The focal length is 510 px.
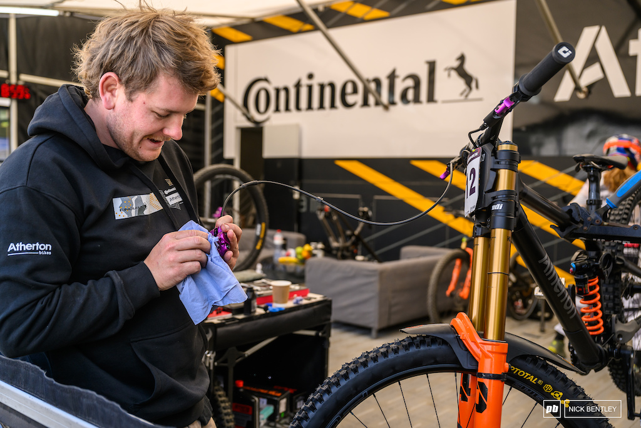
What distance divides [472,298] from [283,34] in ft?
24.7

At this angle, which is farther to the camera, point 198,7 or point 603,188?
point 198,7

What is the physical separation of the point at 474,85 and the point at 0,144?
5966mm

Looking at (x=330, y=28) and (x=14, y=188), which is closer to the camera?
(x=14, y=188)

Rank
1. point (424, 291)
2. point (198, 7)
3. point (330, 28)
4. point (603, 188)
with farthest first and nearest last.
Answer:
point (330, 28) > point (198, 7) > point (424, 291) > point (603, 188)

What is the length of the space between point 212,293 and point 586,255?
134 cm

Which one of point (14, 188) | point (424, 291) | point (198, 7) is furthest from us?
point (198, 7)

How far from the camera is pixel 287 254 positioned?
5484 millimetres

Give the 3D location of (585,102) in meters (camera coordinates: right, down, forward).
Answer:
(2.83, -1.19, 5.39)

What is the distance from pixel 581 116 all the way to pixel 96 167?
5.56 meters

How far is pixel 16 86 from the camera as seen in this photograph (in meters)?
6.48

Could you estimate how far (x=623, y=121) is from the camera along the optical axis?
17.0 ft

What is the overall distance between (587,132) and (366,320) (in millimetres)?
3188

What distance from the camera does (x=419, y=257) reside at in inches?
198

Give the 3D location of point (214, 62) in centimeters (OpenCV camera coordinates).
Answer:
(-21, -31, 102)

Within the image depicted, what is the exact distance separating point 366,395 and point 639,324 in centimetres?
123

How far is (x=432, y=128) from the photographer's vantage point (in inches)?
254

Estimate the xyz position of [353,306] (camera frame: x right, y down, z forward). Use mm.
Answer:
(299, 828, 4520)

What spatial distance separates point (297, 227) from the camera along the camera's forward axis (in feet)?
25.5

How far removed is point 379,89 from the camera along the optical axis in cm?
695

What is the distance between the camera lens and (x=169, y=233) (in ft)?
3.38

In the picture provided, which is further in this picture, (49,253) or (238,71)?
(238,71)

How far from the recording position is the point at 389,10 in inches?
269
